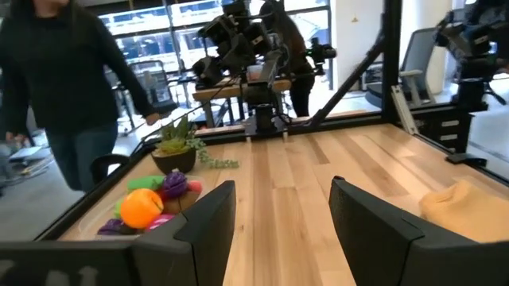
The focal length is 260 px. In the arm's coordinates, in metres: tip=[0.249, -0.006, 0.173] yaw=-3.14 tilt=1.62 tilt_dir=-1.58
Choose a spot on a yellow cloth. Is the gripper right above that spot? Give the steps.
Yellow cloth: pixel (469, 211)
Spot straight below the gripper: below the picture
Gap right in the picture ≈ 0.241 m
Gap up in the picture ≈ 0.185 m
Picture right, in the arm's axes = (cos(yaw), sin(yaw)) = (cos(-3.14), sin(-3.14)) = (-1.000, -0.002)
Picture up, in the arm's axes = (-sin(yaw), cos(yaw)) = (0.002, -1.000)
Move = gap right * picture right + gap up * picture up = 0.241 * (-1.000, -0.002) + 0.185 * (0.002, -1.000) = (-0.241, -0.185) m
Goal = tip + move = (0.249, -0.006) + (-0.241, -0.185) = (0.008, -0.191) m
Length of the move = sqrt((-0.241)^2 + (-0.185)^2) = 0.304 m
Lined up (within 0.02 m)? 0.304 >= 0.02, so no
